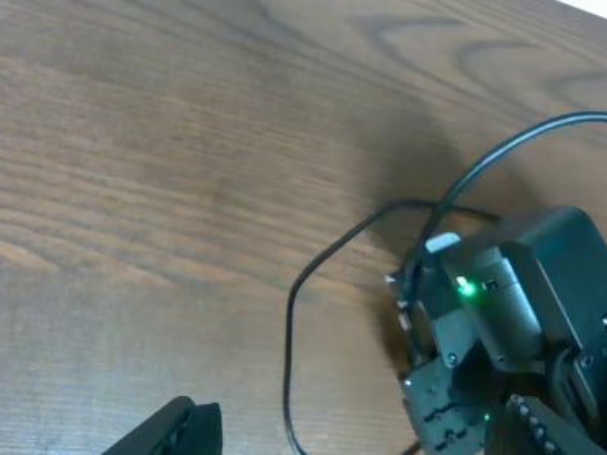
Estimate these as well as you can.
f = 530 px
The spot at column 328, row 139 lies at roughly 444 millimetres from the camera.
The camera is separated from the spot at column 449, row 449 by 310 millimetres.
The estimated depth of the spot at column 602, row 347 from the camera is 204 millimetres.
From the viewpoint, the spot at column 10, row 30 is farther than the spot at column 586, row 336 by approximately 200 millimetres.
